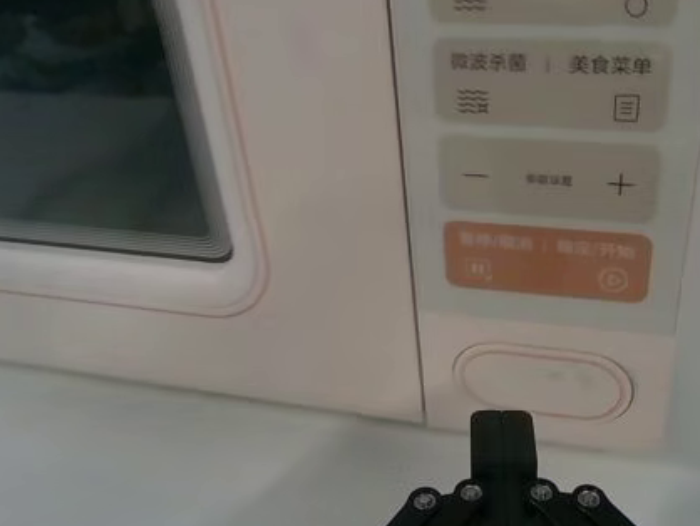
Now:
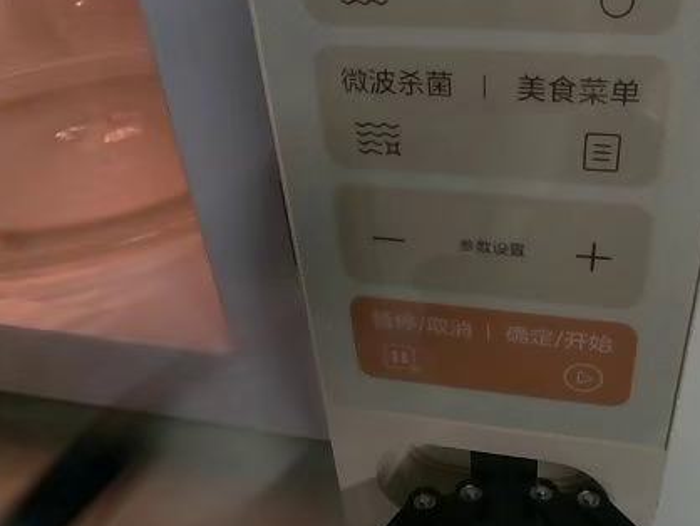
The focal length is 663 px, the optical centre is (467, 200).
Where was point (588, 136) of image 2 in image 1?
[617, 97]
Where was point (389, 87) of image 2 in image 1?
[483, 65]
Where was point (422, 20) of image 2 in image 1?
[508, 20]
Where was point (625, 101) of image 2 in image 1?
[642, 72]
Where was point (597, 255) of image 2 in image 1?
[623, 182]
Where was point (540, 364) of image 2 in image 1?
[581, 270]
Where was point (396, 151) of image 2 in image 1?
[485, 110]
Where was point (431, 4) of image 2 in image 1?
[514, 9]
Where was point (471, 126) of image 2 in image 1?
[537, 91]
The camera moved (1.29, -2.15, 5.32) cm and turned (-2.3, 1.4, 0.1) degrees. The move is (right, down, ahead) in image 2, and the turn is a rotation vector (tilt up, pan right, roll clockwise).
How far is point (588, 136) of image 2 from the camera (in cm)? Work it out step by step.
Match in image 1: (617, 97)
Lens distortion: small
Without the rotation = (617, 97) rotated by (2.3, -1.4, -0.1) degrees = (601, 70)
Shift in y = 70 - 136 = -66 px
Pixels from centre = 70 - 200 = -130 px
Depth = (focal length · move down - pixels from centre · move ahead) / shift = (663 · (-2.15) - (-130) · 5.32) / (-66) = (-1425.45 - (-691.6)) / (-66) = -733.85 / (-66) = 11.1 cm
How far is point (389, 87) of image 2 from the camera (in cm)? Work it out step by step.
Match in image 1: (483, 65)
Lens distortion: small
Without the rotation = (483, 65) rotated by (2.3, -1.4, -0.1) degrees = (467, 37)
Shift in x = 467 - 389 = 78 px
Pixels from centre = 467 - 467 = 0 px
Depth = (focal length · move right - pixels from centre · move ahead) / shift = (663 · 1.29 - 0 · 5.32) / 78 = (855.27 - 0) / 78 = 855.27 / 78 = 11.0 cm
